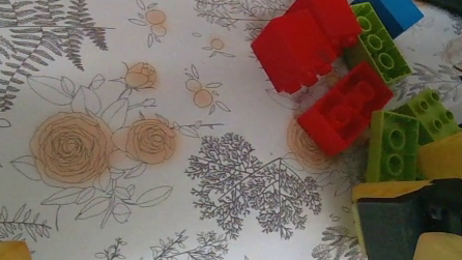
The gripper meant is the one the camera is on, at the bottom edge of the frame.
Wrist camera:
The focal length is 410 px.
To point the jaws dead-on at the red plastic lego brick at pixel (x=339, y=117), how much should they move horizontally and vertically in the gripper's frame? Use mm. right 75 mm / down 42 mm
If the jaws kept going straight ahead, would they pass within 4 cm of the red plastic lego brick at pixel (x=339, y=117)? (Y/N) N
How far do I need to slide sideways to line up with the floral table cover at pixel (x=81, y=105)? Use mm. left 74 mm
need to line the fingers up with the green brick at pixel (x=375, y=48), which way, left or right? right
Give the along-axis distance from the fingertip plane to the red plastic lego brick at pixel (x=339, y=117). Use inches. 6.1 in
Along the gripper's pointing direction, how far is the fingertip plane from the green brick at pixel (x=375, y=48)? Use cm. 20.8 cm
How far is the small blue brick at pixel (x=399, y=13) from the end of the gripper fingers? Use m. 0.267 m
